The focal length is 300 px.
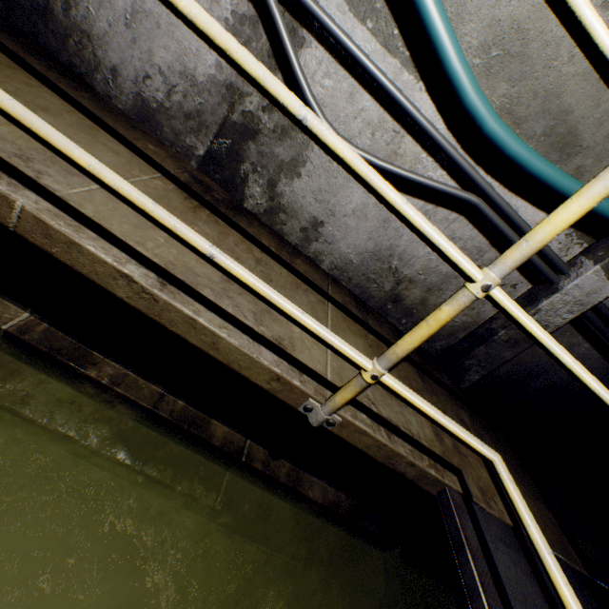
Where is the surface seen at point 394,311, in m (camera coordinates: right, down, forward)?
(0.76, 0.06, 2.57)

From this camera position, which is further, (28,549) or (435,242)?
(28,549)

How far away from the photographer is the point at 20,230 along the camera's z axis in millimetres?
982

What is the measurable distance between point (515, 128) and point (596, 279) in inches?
45.5

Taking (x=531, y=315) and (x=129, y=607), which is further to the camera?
(x=531, y=315)

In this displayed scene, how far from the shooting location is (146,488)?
149cm

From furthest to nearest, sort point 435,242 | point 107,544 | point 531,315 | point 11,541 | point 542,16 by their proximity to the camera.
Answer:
point 531,315 > point 542,16 > point 107,544 > point 11,541 > point 435,242

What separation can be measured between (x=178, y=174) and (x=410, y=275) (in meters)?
1.80

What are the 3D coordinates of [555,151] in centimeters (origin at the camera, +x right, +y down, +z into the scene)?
(158, -96, 192)

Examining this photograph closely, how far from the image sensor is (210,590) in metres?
1.39

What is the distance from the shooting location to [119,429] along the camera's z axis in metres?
1.49

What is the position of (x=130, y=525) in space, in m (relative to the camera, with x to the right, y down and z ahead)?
(-0.78, 0.99, 1.37)

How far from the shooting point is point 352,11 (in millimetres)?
1696

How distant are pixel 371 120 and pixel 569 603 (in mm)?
2311

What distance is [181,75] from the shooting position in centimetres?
191

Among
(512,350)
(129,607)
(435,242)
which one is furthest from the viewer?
(512,350)

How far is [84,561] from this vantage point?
3.94 ft

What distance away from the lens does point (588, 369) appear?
268 cm

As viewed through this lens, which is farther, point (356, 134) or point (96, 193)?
point (356, 134)

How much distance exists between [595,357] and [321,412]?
2810mm

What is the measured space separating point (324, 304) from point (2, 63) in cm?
201

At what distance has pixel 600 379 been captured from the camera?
272cm

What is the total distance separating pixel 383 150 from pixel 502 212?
0.90m
